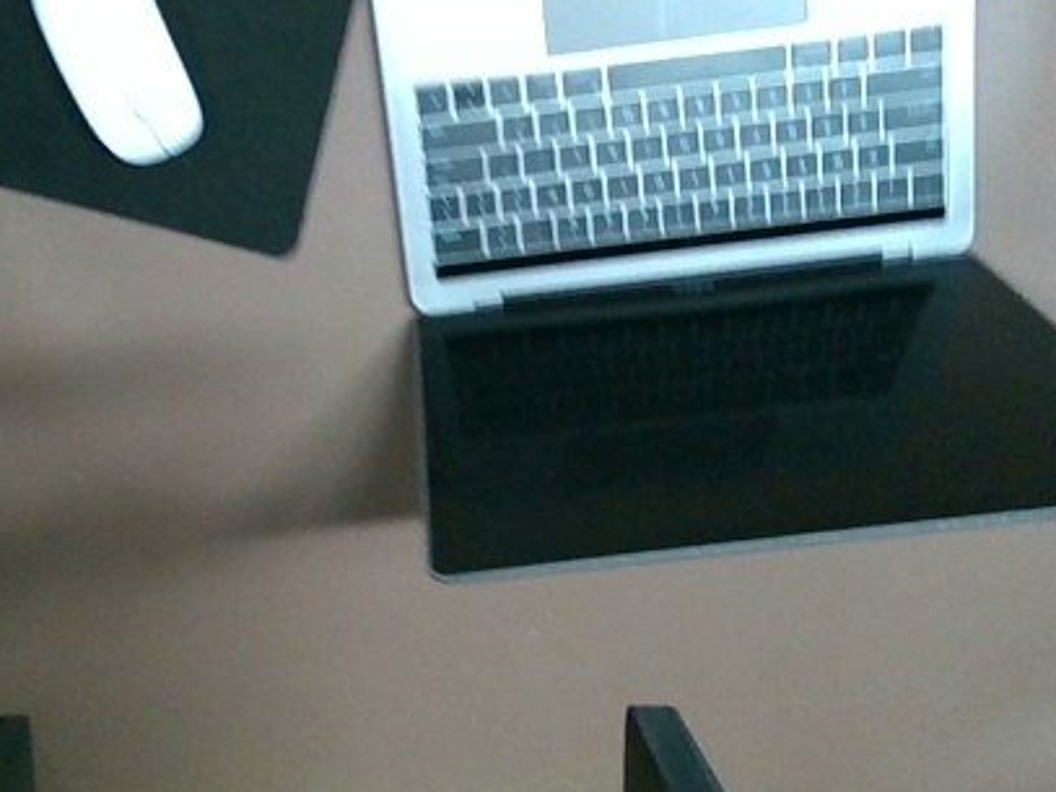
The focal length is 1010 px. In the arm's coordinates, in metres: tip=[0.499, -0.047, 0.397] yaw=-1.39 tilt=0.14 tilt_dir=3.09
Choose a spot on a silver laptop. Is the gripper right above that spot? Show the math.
Silver laptop: at (675, 68)
Where the gripper would land: (401, 305)
Gap right in the image ~ 0.143 m
Gap up in the image ~ 0.121 m
Image right, in the arm's axes = (cos(yaw), sin(yaw)) = (cos(-1.39), sin(-1.39)) = (0.180, -0.984)
Image up, in the arm's axes = (-sin(yaw), cos(yaw)) = (0.984, 0.180)
Move = gap right * image right + gap up * image up = 0.143 * (0.180, -0.984) + 0.121 * (0.984, 0.180) = (0.145, -0.119) m
New position = tip + move = (0.499, -0.047) + (0.145, -0.119) = (0.644, -0.166) m
Length of the move = sqrt(0.145**2 + (-0.119)**2) = 0.188 m
Lined up (within 0.02 m)? 0.188 >= 0.02, so no
